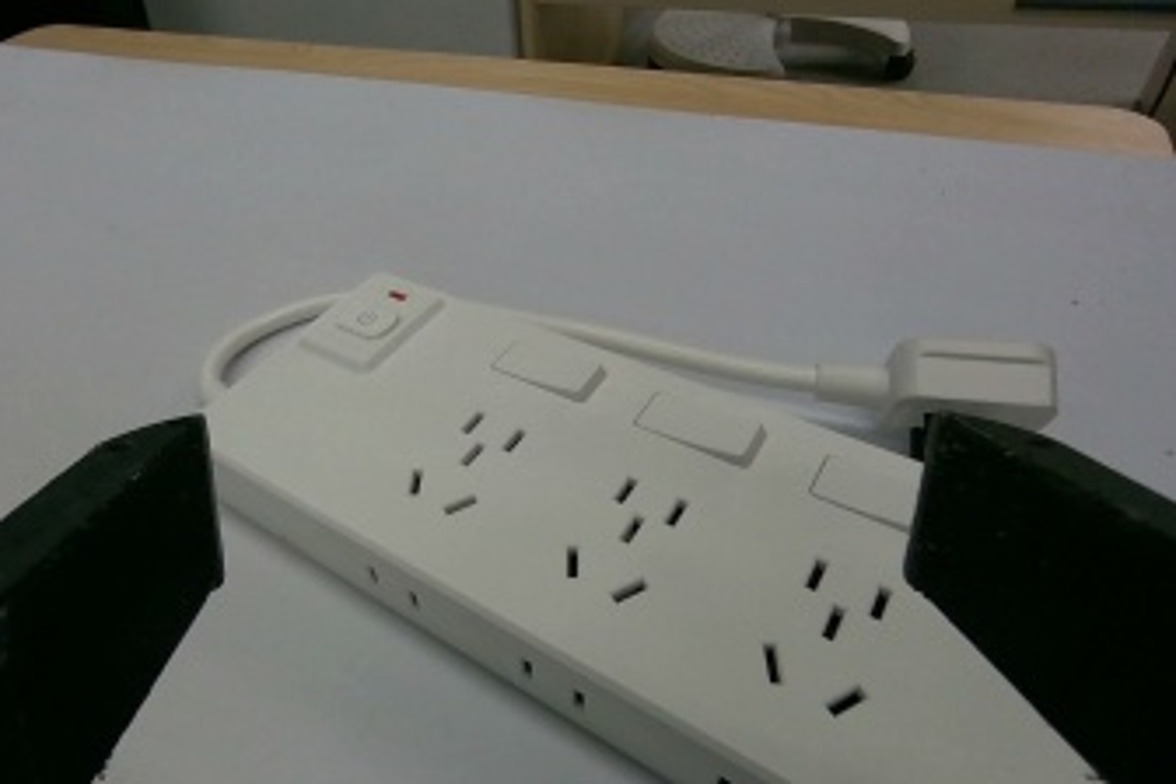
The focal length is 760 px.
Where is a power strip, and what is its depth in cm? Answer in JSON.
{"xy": [617, 526], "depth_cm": 17.1}
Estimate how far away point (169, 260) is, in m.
0.32
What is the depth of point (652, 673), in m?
0.15
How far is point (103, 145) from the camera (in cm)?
40.5
